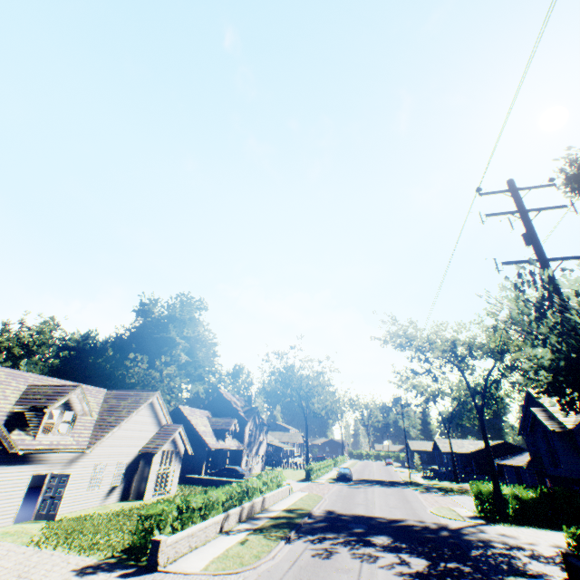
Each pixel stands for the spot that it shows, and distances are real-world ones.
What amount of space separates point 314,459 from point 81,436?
2895 inches

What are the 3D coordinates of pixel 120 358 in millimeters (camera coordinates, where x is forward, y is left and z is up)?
(58281, 33967, -13751)

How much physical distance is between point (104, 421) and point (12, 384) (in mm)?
6204

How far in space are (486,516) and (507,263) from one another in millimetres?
25511

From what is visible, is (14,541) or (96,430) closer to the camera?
(14,541)

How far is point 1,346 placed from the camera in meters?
57.2

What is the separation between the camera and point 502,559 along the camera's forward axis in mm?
13883

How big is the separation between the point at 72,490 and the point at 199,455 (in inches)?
673

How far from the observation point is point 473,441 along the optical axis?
56.7m

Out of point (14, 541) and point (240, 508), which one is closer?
point (14, 541)

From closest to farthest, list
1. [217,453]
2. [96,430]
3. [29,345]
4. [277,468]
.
[96,430] < [217,453] < [277,468] < [29,345]

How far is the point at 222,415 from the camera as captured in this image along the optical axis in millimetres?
44875

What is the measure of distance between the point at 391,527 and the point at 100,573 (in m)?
16.3

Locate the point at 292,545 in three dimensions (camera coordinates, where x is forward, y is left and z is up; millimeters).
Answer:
(14367, -112, -12639)

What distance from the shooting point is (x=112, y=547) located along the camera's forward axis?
1252 centimetres

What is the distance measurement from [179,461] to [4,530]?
43.8ft

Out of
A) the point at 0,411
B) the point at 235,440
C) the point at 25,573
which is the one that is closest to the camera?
the point at 25,573

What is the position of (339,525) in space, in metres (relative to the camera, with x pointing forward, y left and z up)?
(18.36, -3.13, -14.89)

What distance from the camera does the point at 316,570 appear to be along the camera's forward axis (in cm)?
1160

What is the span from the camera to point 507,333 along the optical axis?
941 inches

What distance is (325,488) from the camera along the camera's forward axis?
32.4 metres

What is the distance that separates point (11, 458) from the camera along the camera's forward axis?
1498 centimetres

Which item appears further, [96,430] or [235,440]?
[235,440]
